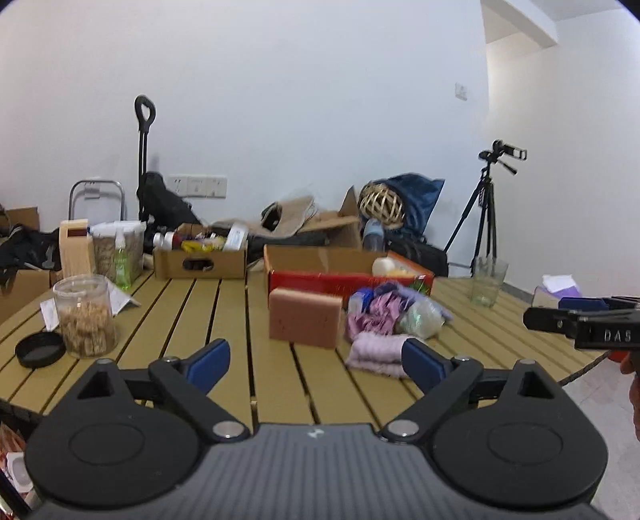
relative depth the point at (444, 199) wrt the point at (572, 290): 92.0 centimeters
the point at (187, 186) / the point at (368, 85) distance: 93.6 centimeters
the point at (437, 147) distance to camera: 135.2 centimeters
distance camera to the point at (187, 186): 113.7 centimeters
estimated depth of the point at (361, 43): 112.1 centimeters
